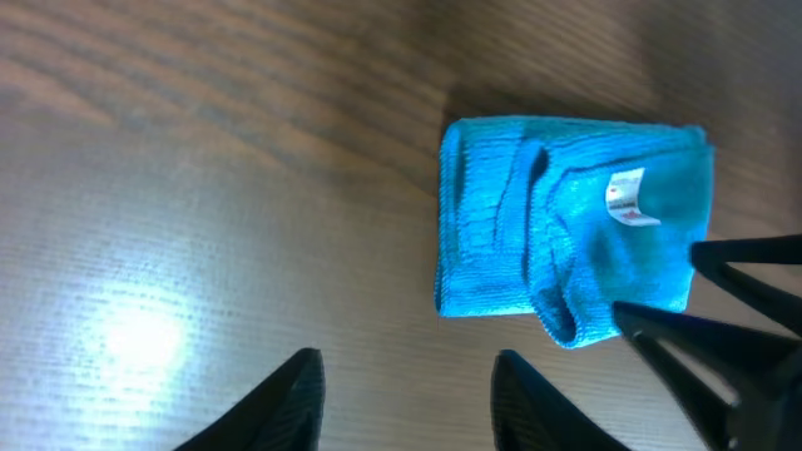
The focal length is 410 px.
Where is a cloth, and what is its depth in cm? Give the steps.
Location: (541, 257)
Endpoints: (440, 227), (701, 239)
Span in pixels = √((701 − 440)² + (239 − 227)²) = 261 px
Actual span ≈ 14.3 cm
Distance from the camera = focal length × actual span ÷ span in pixels = 410 × 14.3 ÷ 261 = 22.5 cm
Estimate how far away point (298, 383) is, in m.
0.077
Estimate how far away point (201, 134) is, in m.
0.184
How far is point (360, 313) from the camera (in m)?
0.221
